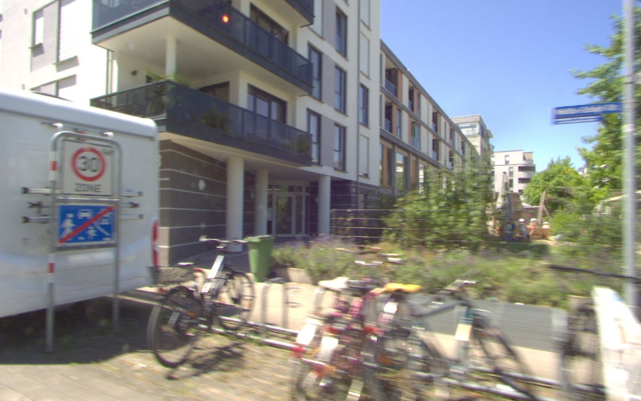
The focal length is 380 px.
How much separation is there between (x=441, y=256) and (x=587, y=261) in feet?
7.99

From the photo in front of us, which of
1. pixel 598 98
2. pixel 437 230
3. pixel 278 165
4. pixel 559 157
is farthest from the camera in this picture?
pixel 559 157

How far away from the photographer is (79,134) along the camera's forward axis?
4574mm

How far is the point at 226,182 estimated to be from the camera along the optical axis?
47.3ft

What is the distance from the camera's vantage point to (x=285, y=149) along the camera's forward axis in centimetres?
1366

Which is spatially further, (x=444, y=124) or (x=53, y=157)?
(x=444, y=124)

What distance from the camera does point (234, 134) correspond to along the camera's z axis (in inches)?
451

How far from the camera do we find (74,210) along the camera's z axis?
4.14 metres

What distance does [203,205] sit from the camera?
1233 centimetres

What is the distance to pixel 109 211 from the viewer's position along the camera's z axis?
4489 millimetres

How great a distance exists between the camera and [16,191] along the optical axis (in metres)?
4.10

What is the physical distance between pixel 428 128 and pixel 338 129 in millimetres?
20380

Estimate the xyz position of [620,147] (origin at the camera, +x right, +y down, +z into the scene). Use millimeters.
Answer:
(7031, -1184, 8898)

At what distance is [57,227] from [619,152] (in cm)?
1086

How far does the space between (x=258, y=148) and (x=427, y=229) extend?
619cm

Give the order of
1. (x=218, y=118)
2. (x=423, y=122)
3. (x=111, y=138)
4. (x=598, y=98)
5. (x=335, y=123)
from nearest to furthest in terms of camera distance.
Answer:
(x=111, y=138) → (x=598, y=98) → (x=218, y=118) → (x=335, y=123) → (x=423, y=122)

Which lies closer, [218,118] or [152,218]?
[152,218]

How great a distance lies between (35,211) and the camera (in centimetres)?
424

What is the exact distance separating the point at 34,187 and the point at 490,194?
776 cm

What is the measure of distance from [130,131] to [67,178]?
1.38 m

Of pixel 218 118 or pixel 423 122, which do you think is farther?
pixel 423 122

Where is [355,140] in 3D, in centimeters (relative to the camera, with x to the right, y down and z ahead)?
(187, -310, 2044)

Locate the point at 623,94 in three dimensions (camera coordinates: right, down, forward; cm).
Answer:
(684, -231, 857)
